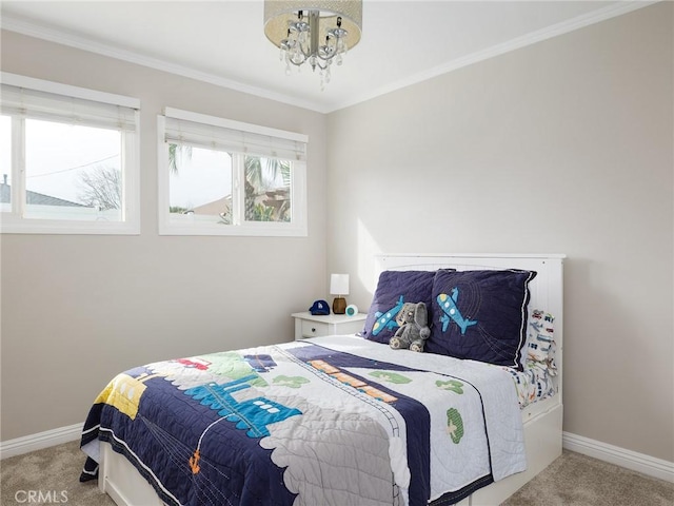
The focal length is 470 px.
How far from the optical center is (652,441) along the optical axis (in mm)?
2492

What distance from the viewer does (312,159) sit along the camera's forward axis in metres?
4.34

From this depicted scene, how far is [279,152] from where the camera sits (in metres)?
4.03

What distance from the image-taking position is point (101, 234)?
3088 millimetres

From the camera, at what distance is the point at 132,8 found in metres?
2.63

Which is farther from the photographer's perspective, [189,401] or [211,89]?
[211,89]

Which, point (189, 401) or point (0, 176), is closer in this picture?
point (189, 401)

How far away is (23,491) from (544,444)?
269 cm

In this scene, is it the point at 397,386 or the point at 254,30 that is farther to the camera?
the point at 254,30

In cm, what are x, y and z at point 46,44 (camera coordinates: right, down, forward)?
(-179, -128, 288)

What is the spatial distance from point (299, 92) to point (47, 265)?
7.70 feet

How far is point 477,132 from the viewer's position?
10.7 ft

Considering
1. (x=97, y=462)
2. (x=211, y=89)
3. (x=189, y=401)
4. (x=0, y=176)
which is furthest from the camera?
(x=211, y=89)

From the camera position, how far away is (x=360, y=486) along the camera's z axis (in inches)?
58.9

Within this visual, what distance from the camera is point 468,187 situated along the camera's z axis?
331cm

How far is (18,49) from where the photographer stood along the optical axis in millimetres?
2783

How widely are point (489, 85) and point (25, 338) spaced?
3361mm

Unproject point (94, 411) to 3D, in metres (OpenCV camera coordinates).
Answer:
(-1.20, 0.79, 2.32)

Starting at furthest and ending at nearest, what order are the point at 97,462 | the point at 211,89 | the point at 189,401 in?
the point at 211,89 → the point at 97,462 → the point at 189,401

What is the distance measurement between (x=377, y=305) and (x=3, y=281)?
225 cm

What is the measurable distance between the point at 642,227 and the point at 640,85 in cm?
76

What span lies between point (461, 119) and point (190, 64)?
201 centimetres

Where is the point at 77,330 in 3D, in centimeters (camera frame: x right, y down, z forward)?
(-166, 50, 299)
